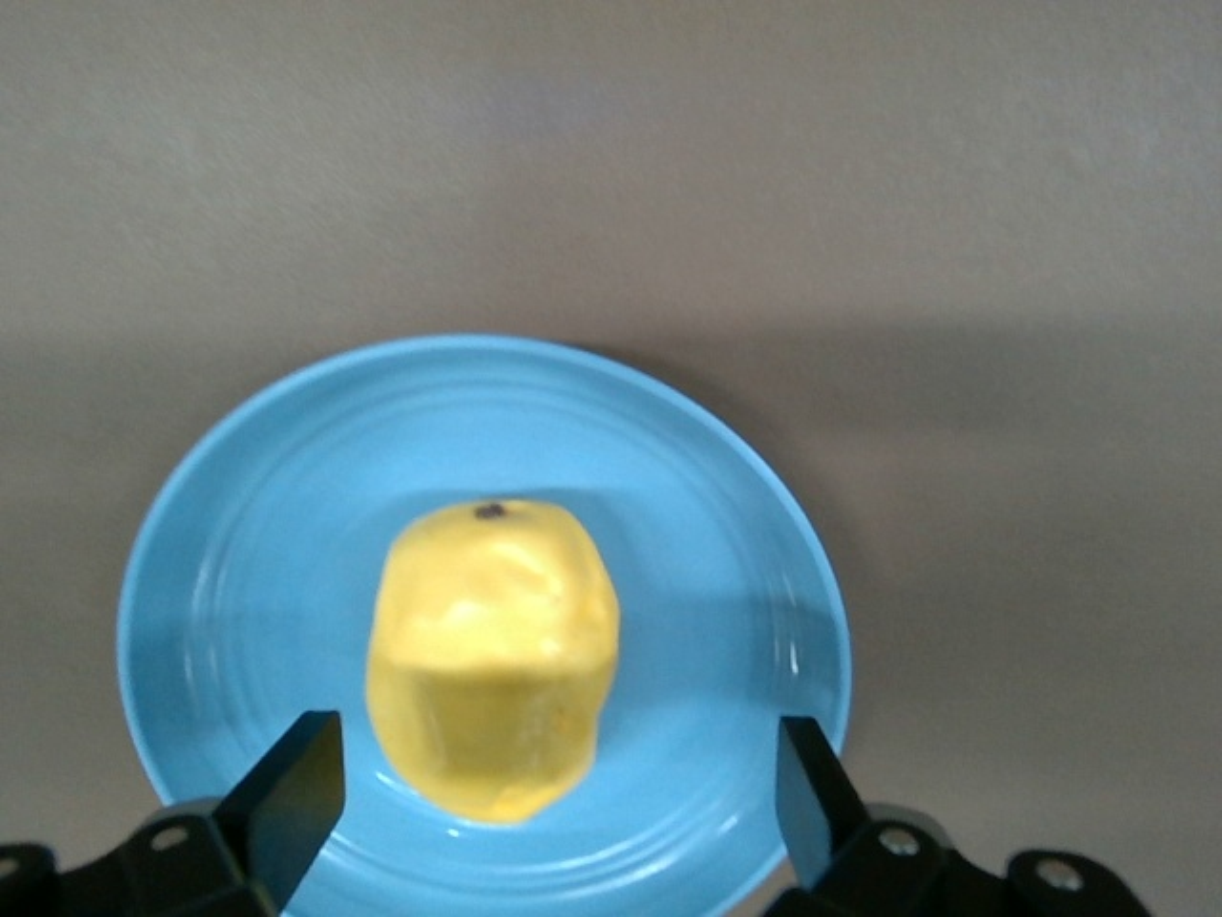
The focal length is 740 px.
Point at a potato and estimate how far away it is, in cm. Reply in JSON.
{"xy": [493, 652], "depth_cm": 16.7}
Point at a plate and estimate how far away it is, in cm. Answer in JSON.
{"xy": [231, 575], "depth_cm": 20.8}
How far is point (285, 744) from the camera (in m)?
0.133
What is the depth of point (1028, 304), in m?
0.198
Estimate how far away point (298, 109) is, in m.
0.187
